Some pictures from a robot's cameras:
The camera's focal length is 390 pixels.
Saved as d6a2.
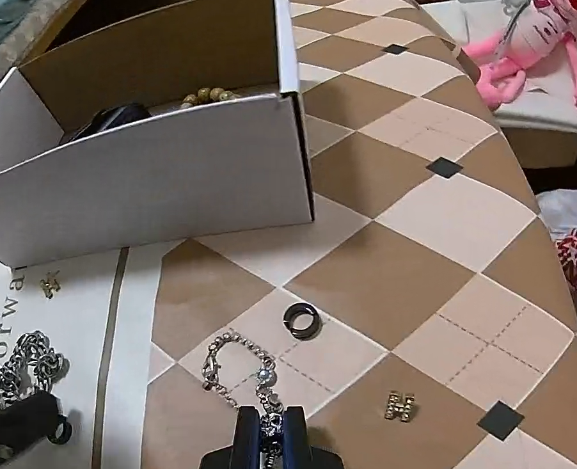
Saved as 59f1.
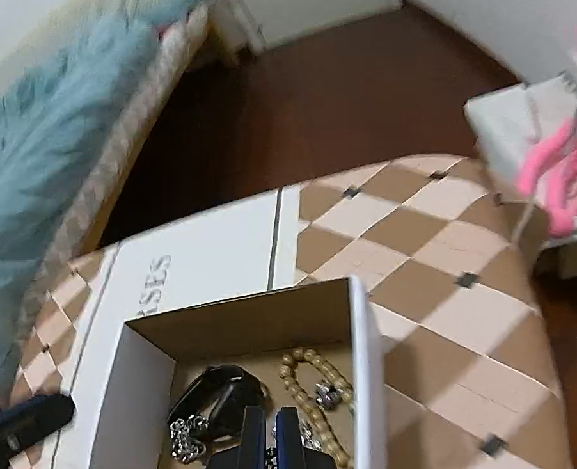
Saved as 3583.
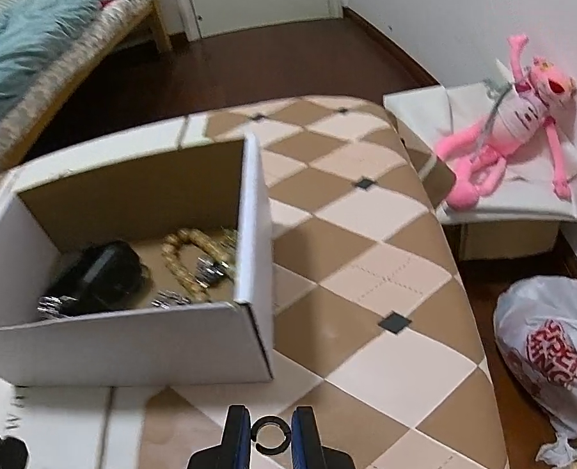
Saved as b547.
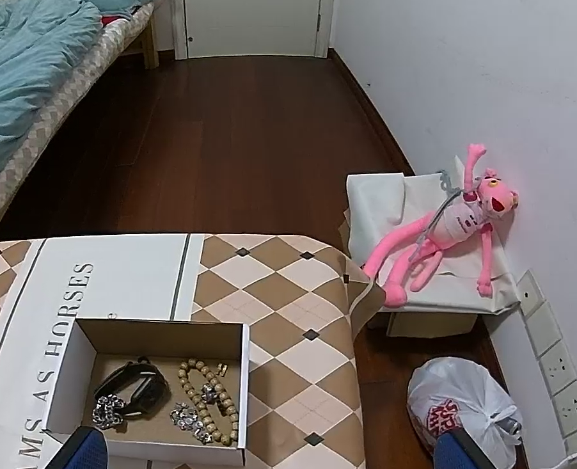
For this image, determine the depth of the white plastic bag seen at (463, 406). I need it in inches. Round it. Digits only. 25
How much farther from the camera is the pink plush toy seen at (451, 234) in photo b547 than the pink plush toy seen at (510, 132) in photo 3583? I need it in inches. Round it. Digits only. 7
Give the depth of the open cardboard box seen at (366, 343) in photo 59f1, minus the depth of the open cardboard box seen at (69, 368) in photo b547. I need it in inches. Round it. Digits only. -5
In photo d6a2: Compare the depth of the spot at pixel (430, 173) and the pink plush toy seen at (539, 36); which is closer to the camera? spot at pixel (430, 173)
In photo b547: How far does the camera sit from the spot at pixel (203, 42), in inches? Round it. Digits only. 87
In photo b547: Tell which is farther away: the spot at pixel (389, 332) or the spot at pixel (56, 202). spot at pixel (56, 202)
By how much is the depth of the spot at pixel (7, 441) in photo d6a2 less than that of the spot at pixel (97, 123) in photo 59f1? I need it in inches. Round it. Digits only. 27
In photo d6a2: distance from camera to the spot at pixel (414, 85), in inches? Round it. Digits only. 9
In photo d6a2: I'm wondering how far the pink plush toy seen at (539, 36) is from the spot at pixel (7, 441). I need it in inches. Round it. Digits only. 34
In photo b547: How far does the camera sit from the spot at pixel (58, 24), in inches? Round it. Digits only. 43
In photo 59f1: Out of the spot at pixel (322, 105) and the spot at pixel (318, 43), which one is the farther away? spot at pixel (318, 43)
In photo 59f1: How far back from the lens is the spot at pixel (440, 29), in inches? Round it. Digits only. 65
